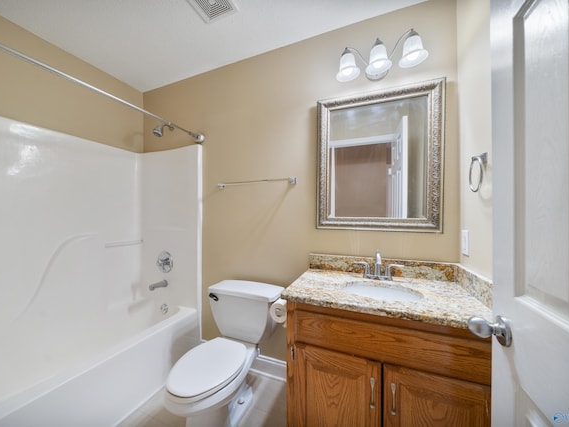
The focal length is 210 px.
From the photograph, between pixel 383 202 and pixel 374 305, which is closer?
pixel 374 305

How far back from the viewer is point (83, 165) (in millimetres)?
1526

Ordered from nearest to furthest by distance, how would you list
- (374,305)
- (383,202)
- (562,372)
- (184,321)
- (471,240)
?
(562,372), (374,305), (471,240), (383,202), (184,321)

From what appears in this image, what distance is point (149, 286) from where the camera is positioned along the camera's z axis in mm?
1736

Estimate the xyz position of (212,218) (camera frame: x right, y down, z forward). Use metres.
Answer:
(-0.59, 0.04, 1.69)

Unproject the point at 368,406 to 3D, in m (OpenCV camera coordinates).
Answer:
(0.32, 0.75, 0.85)

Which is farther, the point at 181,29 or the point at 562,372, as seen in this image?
the point at 181,29

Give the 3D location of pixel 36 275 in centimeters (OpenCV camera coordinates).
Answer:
(-159, 40, 129)

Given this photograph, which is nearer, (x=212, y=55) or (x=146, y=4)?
(x=146, y=4)

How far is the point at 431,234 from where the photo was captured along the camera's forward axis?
1.22 meters

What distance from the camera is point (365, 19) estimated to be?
1.34 meters

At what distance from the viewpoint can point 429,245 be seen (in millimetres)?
1226

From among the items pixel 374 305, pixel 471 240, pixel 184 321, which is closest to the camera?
pixel 374 305

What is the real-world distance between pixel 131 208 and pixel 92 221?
12.1 inches

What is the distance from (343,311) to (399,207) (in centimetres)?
71

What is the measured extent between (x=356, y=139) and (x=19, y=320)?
7.59 feet

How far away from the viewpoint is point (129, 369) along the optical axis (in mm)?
1180

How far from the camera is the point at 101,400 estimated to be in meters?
1.04

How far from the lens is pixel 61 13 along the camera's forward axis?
121cm

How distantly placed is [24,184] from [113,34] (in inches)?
44.4

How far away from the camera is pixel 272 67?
1549 millimetres

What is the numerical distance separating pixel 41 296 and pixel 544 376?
224cm

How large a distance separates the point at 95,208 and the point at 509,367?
2.31m
